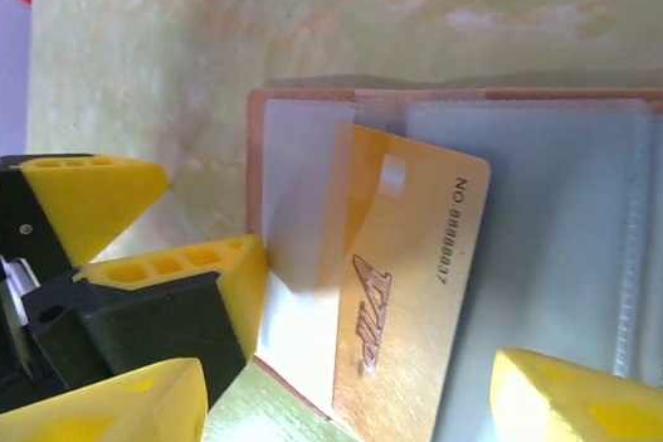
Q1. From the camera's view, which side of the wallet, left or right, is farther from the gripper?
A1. Right

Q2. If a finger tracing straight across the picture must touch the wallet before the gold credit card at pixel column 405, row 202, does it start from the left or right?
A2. Right

